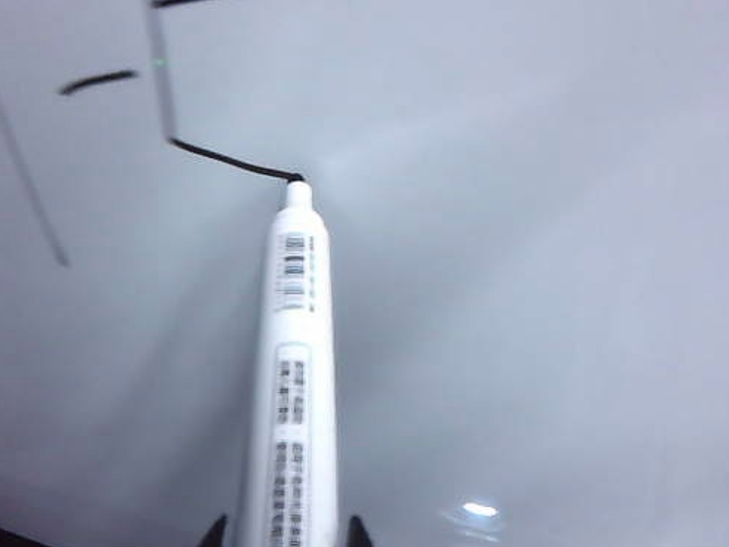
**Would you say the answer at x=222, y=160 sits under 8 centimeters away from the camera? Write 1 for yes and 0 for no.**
0

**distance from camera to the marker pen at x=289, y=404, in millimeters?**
about 111 millimeters

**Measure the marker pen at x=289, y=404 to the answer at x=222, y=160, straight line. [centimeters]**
about 8.0 centimeters

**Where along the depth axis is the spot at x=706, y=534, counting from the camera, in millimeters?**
about 173 millimeters

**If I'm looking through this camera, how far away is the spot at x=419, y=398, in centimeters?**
about 18.7 centimeters

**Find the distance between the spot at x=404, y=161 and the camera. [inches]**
about 5.8 inches

